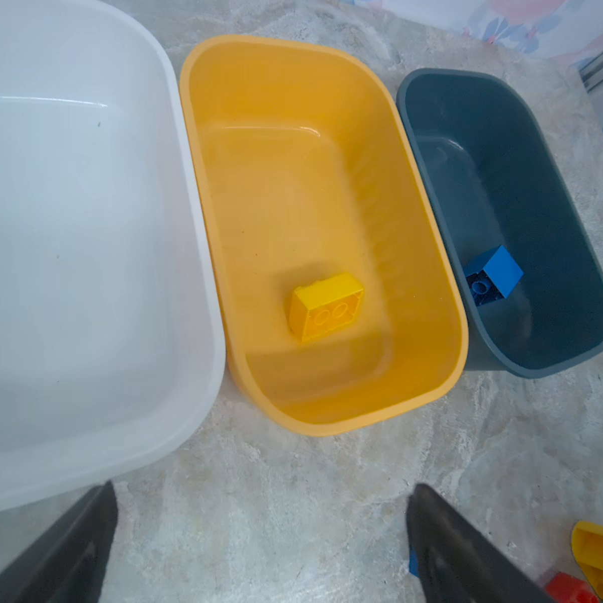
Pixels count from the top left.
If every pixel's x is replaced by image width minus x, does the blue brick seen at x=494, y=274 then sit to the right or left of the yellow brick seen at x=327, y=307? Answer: left
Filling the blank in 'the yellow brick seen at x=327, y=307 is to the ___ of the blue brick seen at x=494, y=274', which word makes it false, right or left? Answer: right
